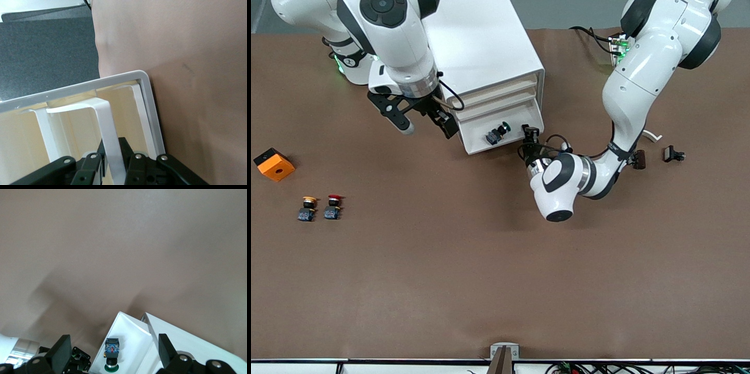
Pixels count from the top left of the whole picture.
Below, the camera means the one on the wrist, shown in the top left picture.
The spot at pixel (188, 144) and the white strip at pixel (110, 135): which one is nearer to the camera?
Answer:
white strip at pixel (110, 135)
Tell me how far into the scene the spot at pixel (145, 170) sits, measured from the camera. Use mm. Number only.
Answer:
99
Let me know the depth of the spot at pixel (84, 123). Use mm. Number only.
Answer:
207
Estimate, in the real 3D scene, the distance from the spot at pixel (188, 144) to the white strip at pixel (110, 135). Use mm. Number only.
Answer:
106
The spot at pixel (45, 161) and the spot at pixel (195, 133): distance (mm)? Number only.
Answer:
206
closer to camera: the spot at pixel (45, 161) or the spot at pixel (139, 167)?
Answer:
spot at pixel (139, 167)
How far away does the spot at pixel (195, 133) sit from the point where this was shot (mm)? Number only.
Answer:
164
